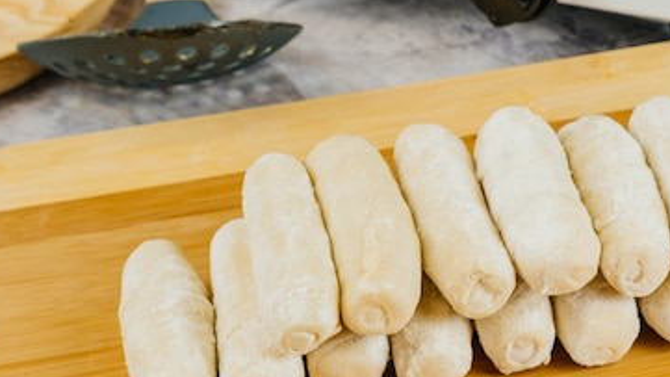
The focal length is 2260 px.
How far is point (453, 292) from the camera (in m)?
0.857
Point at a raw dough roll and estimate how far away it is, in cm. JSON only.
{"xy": [247, 335], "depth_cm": 86.2}
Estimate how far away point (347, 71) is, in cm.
108.7
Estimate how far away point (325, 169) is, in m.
0.910
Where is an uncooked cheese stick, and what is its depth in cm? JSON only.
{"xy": [368, 234], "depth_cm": 86.6}
